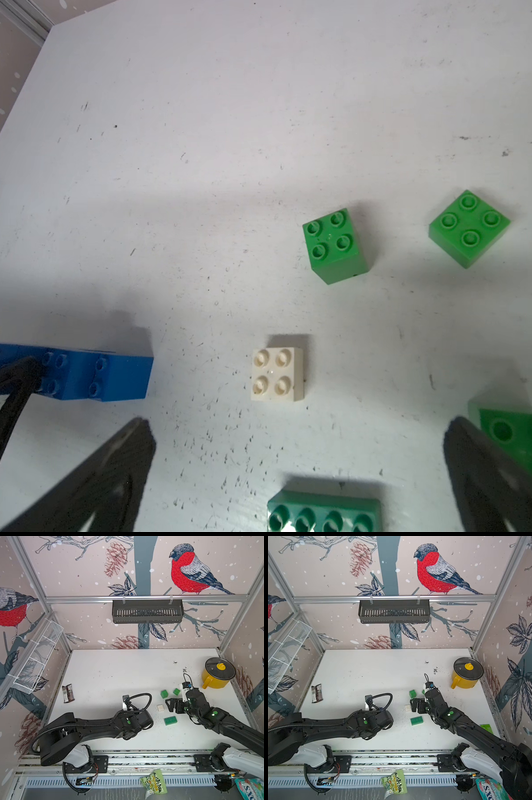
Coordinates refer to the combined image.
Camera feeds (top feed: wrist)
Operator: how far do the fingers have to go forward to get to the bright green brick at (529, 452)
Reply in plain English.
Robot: Looking down the gripper's axis, the fingertips are behind the bright green brick at (529, 452) by 18 mm.
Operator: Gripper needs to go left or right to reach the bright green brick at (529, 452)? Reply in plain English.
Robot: The lateral correction needed for the bright green brick at (529, 452) is to the right.
